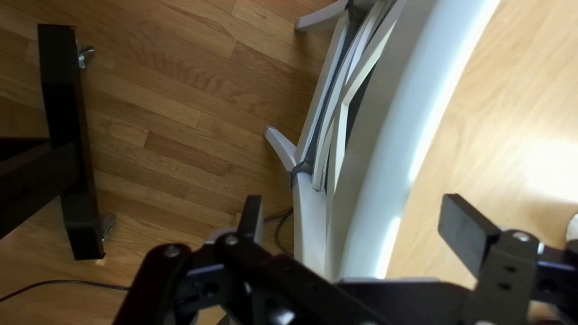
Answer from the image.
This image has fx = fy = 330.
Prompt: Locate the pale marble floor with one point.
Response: I can't find the pale marble floor in this picture.

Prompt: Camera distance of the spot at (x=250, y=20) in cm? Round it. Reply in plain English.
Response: 96 centimetres from the camera.

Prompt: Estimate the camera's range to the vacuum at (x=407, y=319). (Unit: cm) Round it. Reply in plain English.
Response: I can't answer that: there isn't a vacuum in the photo.

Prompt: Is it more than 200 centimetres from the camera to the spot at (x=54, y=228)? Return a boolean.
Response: False

